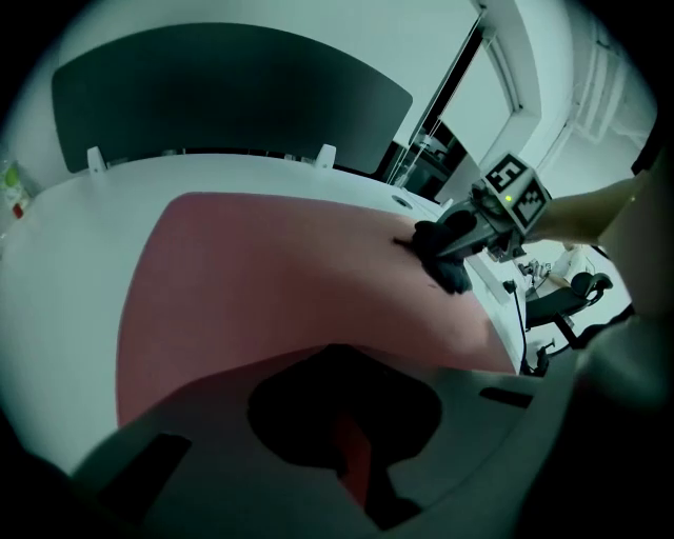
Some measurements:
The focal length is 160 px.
**Question:** Determine whether the spot at pixel (236, 388) or the cloth @ (448, 263) is closer to the camera.
**Answer:** The spot at pixel (236, 388) is the nearer one.

**Question:** nearer the camera? the spot at pixel (286, 271) or the spot at pixel (414, 316)
**Answer:** the spot at pixel (286, 271)

**Question:** Estimate the distance between the camera and the spot at pixel (377, 319).
**Answer:** The spot at pixel (377, 319) sits about 0.142 meters away.

**Question:** What's the depth to the spot at pixel (265, 224)?
**Answer:** The camera is 0.163 meters from the spot at pixel (265, 224).

**Question:** What depth does the camera see the spot at pixel (285, 199) at?
**Answer:** It's 0.207 meters away.

